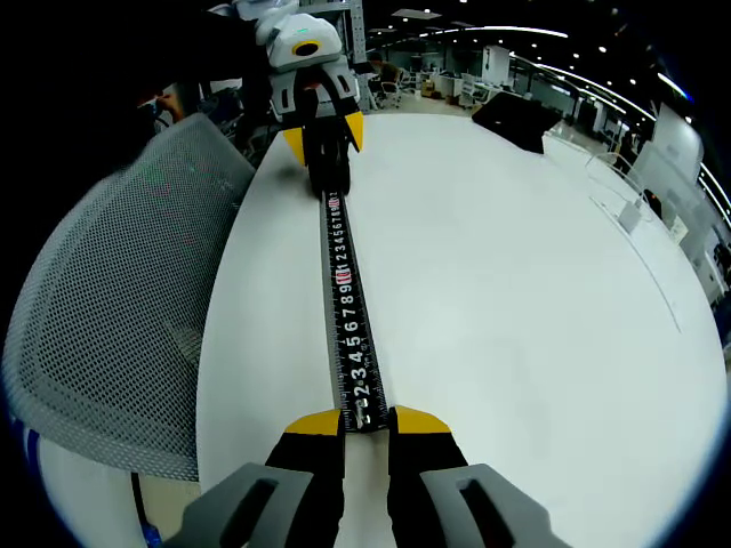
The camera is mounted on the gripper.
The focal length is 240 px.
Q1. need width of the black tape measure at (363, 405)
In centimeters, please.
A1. Approximately 2.4 cm.

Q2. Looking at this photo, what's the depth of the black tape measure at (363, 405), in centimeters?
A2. Looks like 11.7 cm.

